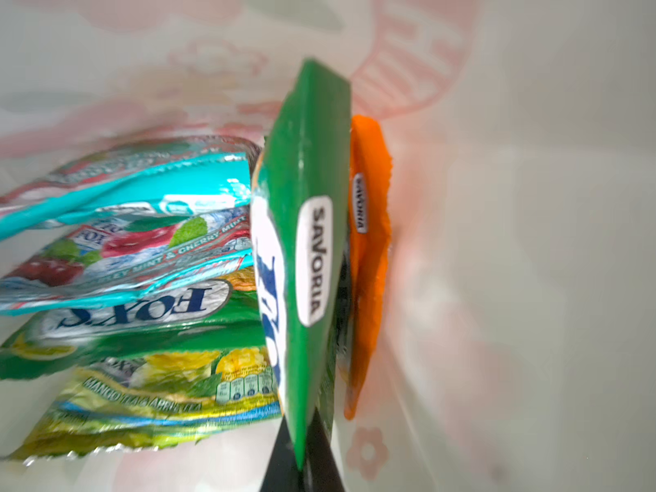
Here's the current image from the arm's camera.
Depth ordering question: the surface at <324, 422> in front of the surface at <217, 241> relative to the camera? yes
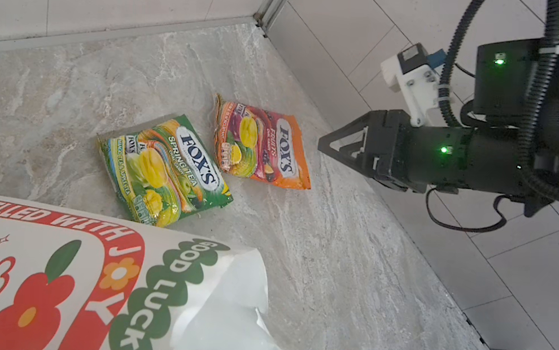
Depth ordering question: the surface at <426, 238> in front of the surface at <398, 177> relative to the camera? no
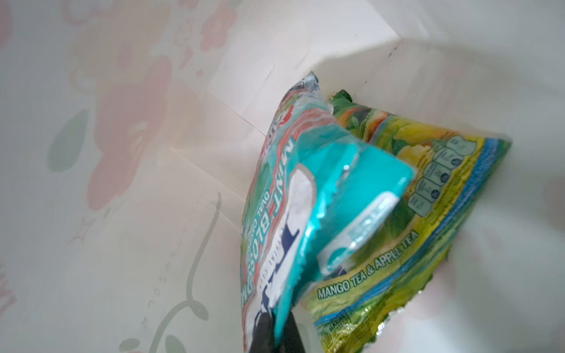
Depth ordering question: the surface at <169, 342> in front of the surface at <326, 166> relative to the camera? no
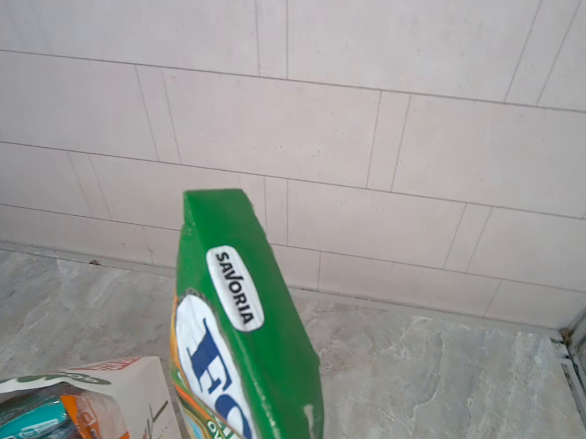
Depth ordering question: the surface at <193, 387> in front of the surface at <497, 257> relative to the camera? yes
